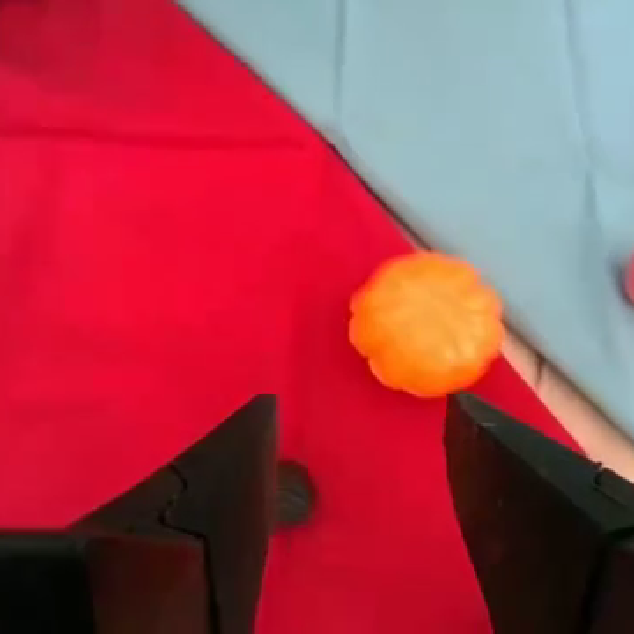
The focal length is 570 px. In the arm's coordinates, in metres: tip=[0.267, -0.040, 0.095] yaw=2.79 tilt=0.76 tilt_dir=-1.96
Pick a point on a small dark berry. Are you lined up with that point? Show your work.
Small dark berry: pixel (291, 493)
Going straight down, the gripper lands at: (319, 485)
Error right in the image ≈ -0.009 m
Error up in the image ≈ -0.003 m
Image right, in the arm's axes = (cos(yaw), sin(yaw)) = (cos(2.79), sin(2.79)) = (-0.939, 0.344)
Image up, in the arm's axes = (-sin(yaw), cos(yaw)) = (-0.344, -0.939)
Move = error right × image right + error up × image up = -0.009 × (-0.939, 0.344) + (-0.003) × (-0.344, -0.939) = (0.009, 0.000) m
Goal = tip + move = (0.267, -0.040) + (0.009, 0.000) = (0.276, -0.040) m
Distance to move = √(0.009² + 0.000²) = 0.009 m
Lined up (within 0.02 m)? 0.009 < 0.02, so yes
